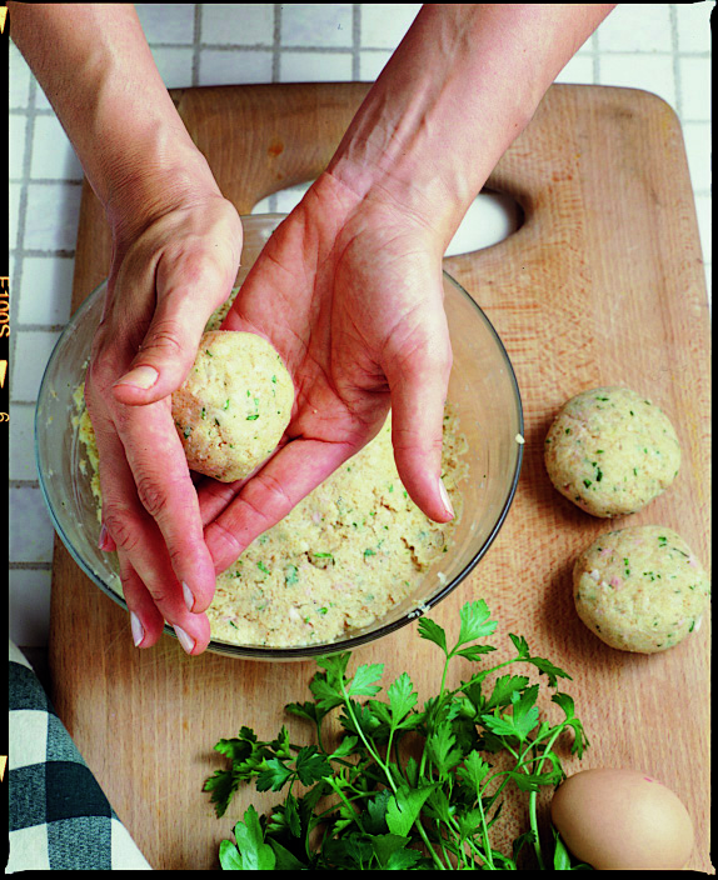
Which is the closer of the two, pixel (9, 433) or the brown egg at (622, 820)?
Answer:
The brown egg at (622, 820) is in front.
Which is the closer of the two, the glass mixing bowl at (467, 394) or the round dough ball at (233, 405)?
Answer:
The round dough ball is in front.
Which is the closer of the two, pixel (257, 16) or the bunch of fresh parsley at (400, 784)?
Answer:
The bunch of fresh parsley at (400, 784) is in front.
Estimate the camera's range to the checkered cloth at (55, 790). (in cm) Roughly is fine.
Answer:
I'd say 52 centimetres.
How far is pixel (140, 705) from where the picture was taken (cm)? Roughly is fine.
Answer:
54 centimetres from the camera.
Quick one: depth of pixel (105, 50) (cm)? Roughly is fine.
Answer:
It's roughly 51 centimetres from the lens.
